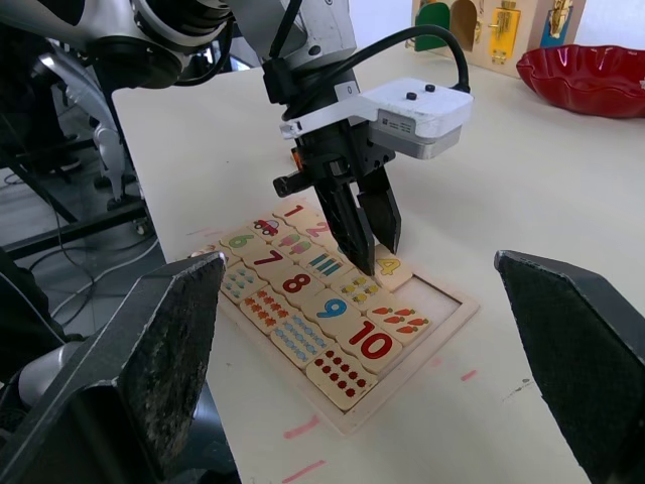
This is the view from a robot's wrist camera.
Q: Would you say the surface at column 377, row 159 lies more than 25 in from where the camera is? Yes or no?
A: no
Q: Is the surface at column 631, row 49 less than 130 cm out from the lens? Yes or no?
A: yes
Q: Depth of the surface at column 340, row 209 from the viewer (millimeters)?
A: Approximately 261 mm.
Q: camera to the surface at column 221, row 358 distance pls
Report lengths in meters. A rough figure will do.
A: 0.25 m from the camera.
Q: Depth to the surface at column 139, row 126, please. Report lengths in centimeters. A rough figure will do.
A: 56 cm or so.
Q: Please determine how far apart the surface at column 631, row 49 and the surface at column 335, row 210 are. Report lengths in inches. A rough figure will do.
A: Just about 23 in.
